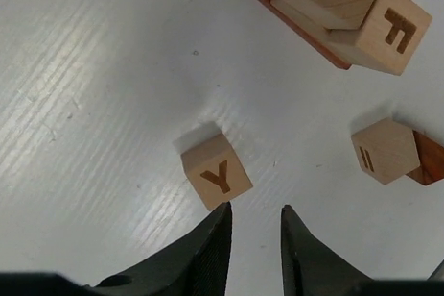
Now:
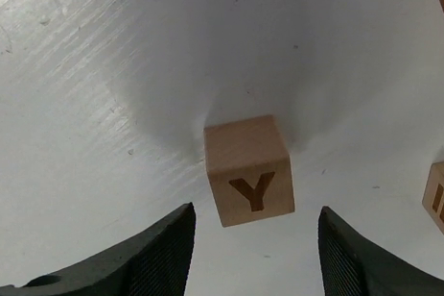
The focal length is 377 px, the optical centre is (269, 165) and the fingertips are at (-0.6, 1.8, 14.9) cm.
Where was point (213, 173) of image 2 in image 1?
[190, 175]
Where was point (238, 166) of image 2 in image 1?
[203, 164]
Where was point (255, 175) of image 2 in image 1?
[215, 166]
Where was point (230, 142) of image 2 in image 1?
[197, 155]
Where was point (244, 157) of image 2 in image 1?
[205, 158]
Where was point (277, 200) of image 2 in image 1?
[237, 180]
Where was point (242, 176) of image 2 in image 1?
[207, 169]
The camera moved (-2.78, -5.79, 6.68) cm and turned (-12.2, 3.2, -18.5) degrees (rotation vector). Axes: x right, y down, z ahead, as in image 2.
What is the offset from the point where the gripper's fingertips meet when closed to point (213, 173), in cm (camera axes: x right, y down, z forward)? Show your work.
In image 1: (190, 175)
Lens distortion: small
Corrected for the turn = (190, 175) rotated by (12.2, -3.2, 18.5) degrees = (180, 65)
Disparity in y = 65 - 173 = -108 px
Pixels from centre = 65 - 165 = -100 px
Depth = (focal length * move down - pixels from centre * move ahead) / disparity = (377 * (-5.79) - (-100) * 6.68) / (-108) = (-2182.83 - (-668)) / (-108) = -1514.83 / (-108) = 14.0 cm
Right of the camera = (x - centre x) * depth / focal length = (213 - 269) * 14.0 / 377 = -2.1 cm
Down from the camera = (y - centre y) * depth / focal length = (173 - 165) * 14.0 / 377 = 0.3 cm
From the fingertips = (right, down, depth) - fingertips = (-2.1, 0.3, 14.0) - (-0.6, 1.8, 14.9) = (-1.5, -1.5, -0.9) cm
Would closing now pinch that exact spot? maybe
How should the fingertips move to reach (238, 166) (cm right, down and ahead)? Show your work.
In image 1: (203, 164)
Lens distortion: small
Corrected for the turn = (203, 164) rotated by (12.2, -3.2, 18.5) degrees = (196, 58)
Disparity in y = 58 - 166 = -108 px
Pixels from centre = 58 - 165 = -107 px
Depth = (focal length * move down - pixels from centre * move ahead) / disparity = (377 * (-5.79) - (-107) * 6.68) / (-108) = (-2182.83 - (-714.76)) / (-108) = -1468.07 / (-108) = 13.6 cm
Right of the camera = (x - centre x) * depth / focal length = (238 - 269) * 13.6 / 377 = -1.1 cm
Down from the camera = (y - centre y) * depth / focal length = (166 - 165) * 13.6 / 377 = 0.0 cm
From the fingertips = (right, down, depth) - fingertips = (-1.1, 0.0, 13.6) - (-0.6, 1.8, 14.9) = (-0.5, -1.8, -1.3) cm
Would closing now pinch that exact spot? no
